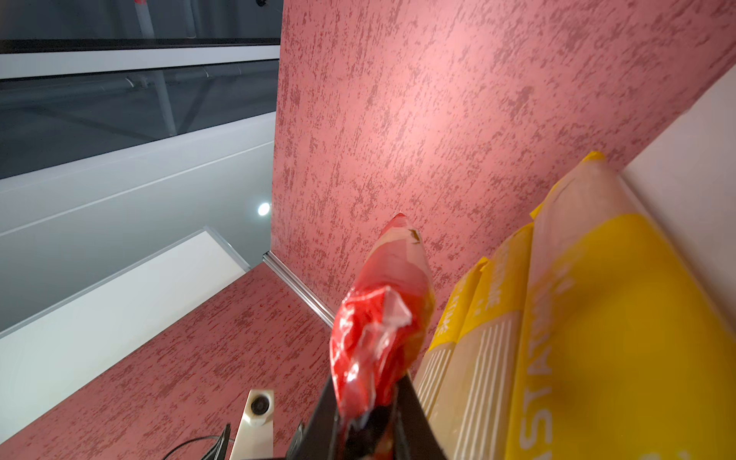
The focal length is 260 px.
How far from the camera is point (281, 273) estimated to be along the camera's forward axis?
1.013m

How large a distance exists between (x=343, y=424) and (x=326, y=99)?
0.565m

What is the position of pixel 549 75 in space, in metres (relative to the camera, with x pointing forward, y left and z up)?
(0.334, -0.239, 0.178)

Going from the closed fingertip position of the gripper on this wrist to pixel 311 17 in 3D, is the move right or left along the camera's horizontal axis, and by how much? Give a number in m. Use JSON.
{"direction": "left", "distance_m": 0.097}

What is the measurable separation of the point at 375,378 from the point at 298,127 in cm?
63.7

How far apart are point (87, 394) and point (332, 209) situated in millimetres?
768

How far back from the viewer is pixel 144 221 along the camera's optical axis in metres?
1.734

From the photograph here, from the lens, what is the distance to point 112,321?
30.97 inches

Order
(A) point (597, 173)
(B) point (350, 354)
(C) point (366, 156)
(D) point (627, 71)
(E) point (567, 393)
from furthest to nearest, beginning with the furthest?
(C) point (366, 156), (D) point (627, 71), (A) point (597, 173), (E) point (567, 393), (B) point (350, 354)

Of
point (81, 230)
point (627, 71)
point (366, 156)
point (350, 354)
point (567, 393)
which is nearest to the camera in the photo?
point (350, 354)

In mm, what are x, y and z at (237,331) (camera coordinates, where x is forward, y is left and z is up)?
(856, 417, -335)

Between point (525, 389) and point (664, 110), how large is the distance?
14.54 inches

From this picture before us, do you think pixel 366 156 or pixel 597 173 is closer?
pixel 597 173

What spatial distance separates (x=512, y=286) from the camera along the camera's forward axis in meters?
0.219

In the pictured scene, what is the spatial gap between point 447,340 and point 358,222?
1.360ft

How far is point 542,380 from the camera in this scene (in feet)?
0.368

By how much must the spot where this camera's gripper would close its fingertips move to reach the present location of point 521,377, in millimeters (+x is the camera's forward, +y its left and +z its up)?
(34, -79, -21)

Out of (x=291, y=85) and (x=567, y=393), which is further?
(x=291, y=85)

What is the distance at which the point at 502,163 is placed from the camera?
0.407 m

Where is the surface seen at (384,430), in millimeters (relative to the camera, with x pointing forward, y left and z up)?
(62, -5, -46)

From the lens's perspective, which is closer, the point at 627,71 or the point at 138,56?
the point at 627,71

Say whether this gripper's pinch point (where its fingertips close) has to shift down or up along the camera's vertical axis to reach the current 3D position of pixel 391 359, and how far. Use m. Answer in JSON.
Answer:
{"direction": "up", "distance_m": 0.018}

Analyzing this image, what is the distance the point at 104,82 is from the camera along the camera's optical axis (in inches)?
55.51

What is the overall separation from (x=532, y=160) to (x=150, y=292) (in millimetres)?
1118

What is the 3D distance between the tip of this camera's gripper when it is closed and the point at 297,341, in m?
0.891

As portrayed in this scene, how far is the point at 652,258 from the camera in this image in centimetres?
11.3

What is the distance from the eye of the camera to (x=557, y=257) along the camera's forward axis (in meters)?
0.169
